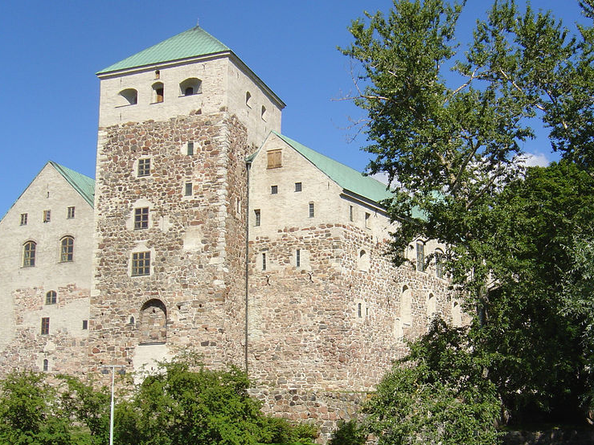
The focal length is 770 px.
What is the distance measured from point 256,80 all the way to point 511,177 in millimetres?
19248

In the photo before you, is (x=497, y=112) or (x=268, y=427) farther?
(x=268, y=427)

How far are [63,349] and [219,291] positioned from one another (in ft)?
35.6

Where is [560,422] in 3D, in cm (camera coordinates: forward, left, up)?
(4415, -1557, -1179)

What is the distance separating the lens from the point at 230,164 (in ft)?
134

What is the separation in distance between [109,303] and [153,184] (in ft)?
22.1

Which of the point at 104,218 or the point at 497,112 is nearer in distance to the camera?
the point at 497,112

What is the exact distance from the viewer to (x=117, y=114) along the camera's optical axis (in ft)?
142

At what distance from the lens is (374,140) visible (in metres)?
31.2

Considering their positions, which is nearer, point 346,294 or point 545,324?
point 545,324

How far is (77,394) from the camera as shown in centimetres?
3297

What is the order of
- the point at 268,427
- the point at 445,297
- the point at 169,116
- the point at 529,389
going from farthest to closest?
the point at 445,297, the point at 169,116, the point at 268,427, the point at 529,389

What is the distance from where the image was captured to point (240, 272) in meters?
41.2

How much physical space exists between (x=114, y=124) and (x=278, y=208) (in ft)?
33.7

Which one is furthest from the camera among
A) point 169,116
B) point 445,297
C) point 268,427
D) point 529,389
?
point 445,297

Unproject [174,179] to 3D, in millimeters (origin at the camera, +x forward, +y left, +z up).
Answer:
(41220, 6507, 2271)

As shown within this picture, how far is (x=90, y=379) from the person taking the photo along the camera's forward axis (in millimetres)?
34765

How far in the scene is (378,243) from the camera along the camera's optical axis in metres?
43.5

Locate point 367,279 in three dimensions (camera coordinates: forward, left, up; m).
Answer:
(42.11, -3.91, -3.13)

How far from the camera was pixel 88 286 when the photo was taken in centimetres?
4395

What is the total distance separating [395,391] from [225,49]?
2193cm

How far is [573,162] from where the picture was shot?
30.4 m

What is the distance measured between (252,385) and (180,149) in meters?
13.9
